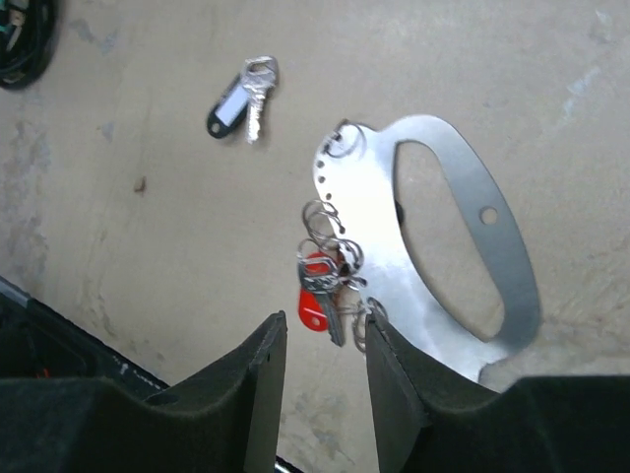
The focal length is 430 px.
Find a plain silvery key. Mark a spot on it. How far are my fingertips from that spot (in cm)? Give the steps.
Where the fingertips would meet: at (326, 318), depth: about 14.8 cm
Plain silvery key: at (258, 76), depth: about 25.8 cm
Forward = object depth - fingertip depth = 25.8 - 14.8 = 11.0 cm
Right of the fingertips: about -4.3 cm
Down from the fingertips: about -12.7 cm
Total distance = sqrt(forward^2 + right^2 + down^2) = sqrt(11.0^2 + (-4.3)^2 + (-12.7)^2) = 17.3 cm
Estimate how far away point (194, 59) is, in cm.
29.1
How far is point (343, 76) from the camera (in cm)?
23.2
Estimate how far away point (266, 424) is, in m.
0.098
